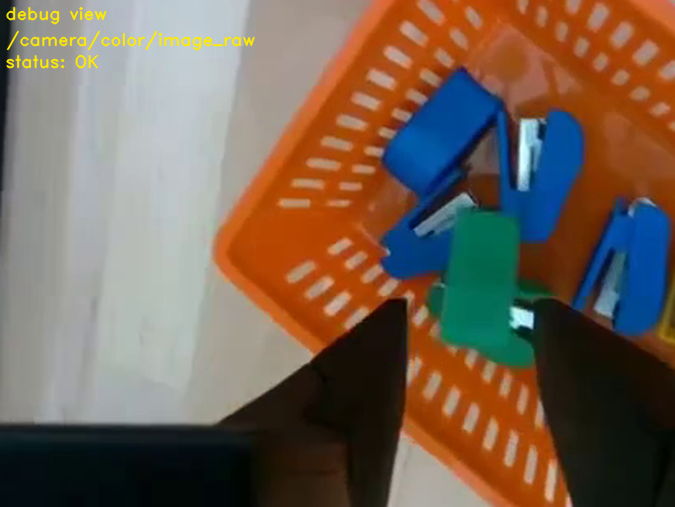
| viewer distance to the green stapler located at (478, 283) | 143 millimetres |
